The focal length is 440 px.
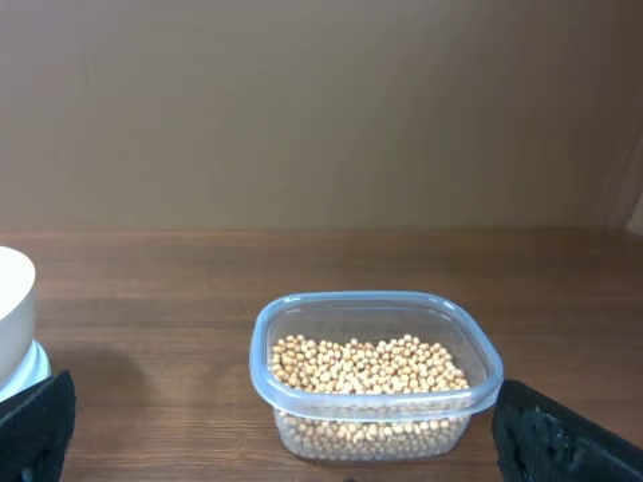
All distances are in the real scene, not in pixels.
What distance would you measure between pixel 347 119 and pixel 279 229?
0.181m

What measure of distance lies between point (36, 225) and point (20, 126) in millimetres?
141

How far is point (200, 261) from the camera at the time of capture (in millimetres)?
536

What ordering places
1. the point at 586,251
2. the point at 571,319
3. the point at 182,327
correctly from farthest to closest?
1. the point at 586,251
2. the point at 571,319
3. the point at 182,327

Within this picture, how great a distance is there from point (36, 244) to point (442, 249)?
549 millimetres

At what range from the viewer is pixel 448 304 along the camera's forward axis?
339 millimetres

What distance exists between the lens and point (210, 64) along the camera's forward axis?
52.8 centimetres

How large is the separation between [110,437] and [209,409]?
0.072m

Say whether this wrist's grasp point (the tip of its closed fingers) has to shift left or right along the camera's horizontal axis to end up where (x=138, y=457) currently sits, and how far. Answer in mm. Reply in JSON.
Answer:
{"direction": "left", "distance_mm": 116}

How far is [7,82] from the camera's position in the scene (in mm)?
505

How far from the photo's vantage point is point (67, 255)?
53.3 cm

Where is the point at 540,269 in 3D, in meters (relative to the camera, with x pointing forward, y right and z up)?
(0.558, 0.268, -0.036)

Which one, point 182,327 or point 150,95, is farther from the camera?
point 150,95

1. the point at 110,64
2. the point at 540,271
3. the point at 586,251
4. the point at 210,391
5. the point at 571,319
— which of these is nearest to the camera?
the point at 210,391

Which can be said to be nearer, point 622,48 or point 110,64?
point 110,64

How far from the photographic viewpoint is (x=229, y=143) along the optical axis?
1.881 feet

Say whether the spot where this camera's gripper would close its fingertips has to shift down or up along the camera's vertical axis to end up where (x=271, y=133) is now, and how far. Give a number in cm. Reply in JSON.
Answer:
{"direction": "up", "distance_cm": 17.8}

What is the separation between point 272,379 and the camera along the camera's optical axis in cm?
25.8

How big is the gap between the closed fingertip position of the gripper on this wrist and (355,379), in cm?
24.2

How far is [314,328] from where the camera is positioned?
34.5 centimetres

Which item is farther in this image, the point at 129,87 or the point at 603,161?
the point at 603,161

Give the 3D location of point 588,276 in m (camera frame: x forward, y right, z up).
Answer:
(0.549, 0.321, -0.043)

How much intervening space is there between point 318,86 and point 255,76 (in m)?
0.081

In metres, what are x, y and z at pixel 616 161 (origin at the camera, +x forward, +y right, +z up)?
(0.654, 0.420, 0.114)

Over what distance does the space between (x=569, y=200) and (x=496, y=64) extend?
0.240m

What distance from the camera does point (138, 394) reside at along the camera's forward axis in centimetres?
33.4

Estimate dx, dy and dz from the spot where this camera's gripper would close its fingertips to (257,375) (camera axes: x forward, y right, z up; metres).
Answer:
(0.167, -0.031, -0.047)
